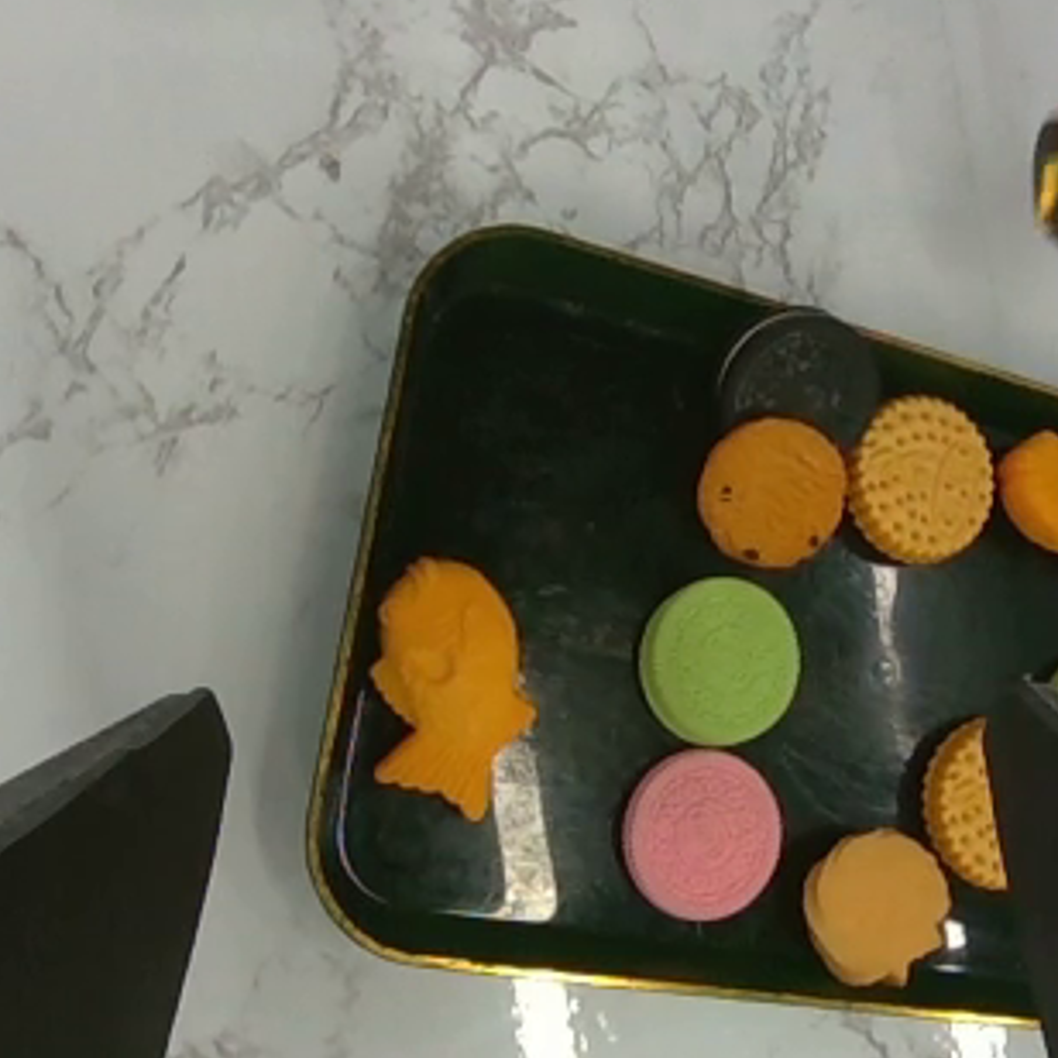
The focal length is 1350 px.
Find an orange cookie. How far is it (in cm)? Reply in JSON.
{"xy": [774, 479], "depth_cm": 35.9}
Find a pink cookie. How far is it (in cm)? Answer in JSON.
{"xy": [705, 833], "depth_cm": 35.4}
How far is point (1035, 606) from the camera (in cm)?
41.0
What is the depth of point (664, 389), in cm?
37.1
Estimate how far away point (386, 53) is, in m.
0.35
